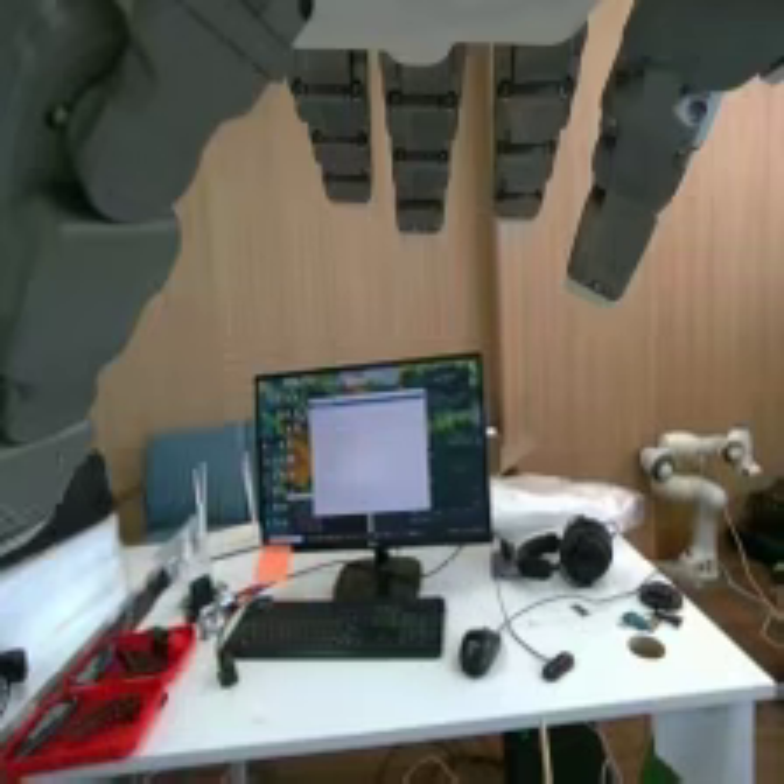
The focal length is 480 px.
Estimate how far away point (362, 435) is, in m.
1.093
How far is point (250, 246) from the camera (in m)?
2.644
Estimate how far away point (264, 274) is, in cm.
265.4
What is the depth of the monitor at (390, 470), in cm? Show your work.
Physical span ≈ 51.7 cm
Edges: (259, 477), (483, 466)
Span in the image = √((483 − 259)² + (477 − 466)²) = 224 px
Distance = focal length × physical span / span in the image = 480 × 51.7 / 224 = 110.8 cm
